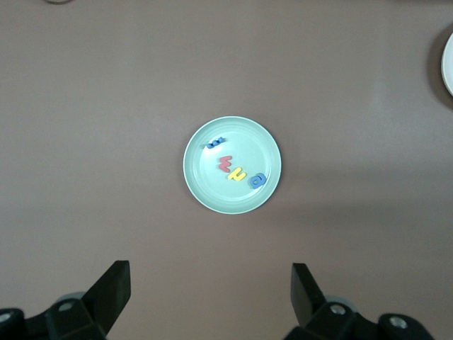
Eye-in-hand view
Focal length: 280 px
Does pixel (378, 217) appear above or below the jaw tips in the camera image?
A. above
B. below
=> A
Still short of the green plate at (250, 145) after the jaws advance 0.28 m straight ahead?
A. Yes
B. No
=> A
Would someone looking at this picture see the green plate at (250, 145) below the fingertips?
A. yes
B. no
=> B
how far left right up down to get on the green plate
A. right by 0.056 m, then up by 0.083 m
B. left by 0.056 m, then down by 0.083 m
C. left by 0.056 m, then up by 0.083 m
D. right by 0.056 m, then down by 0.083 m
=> A
